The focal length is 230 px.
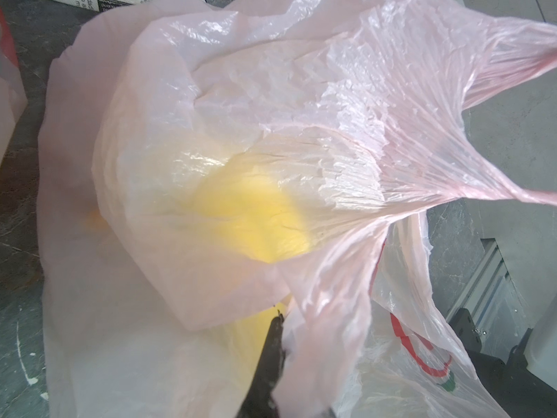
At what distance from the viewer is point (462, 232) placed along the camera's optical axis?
46.0 centimetres

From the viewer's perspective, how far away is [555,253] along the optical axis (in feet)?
1.47

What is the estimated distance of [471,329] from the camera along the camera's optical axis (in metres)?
0.40

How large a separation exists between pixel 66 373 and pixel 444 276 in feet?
1.63

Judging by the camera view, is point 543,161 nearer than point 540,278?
Yes

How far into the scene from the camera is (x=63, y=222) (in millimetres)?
179

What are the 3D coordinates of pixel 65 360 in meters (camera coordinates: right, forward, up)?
(-0.147, 0.170, -0.098)

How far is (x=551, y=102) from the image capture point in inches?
14.91

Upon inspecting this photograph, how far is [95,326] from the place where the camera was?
7.08 inches

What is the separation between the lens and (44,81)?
0.19 meters

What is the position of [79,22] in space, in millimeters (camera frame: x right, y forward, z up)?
(-173, 203, 153)

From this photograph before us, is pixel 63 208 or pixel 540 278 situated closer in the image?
pixel 63 208

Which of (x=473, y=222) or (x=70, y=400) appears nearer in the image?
(x=70, y=400)

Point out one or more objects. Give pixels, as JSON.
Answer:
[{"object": "pink plastic bag", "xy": [277, 109]}]

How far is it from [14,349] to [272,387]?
0.654 ft

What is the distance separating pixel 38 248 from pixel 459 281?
1.876ft

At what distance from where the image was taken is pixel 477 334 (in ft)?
1.35

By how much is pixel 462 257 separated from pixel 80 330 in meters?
0.57
